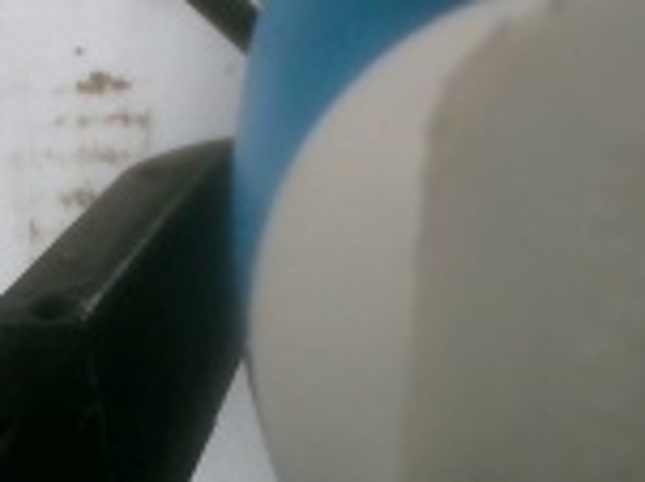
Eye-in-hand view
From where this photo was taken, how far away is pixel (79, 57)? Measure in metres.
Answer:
0.29 m
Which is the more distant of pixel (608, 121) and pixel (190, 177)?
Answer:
pixel (190, 177)
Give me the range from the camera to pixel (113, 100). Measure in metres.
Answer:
0.29 m
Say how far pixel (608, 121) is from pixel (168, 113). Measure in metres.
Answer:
0.25 m
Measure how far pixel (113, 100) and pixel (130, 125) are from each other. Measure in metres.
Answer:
0.01 m
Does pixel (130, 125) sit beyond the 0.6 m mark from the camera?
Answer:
no
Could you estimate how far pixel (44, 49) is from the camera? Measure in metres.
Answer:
0.29 m
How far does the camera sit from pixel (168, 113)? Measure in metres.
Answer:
0.29 m
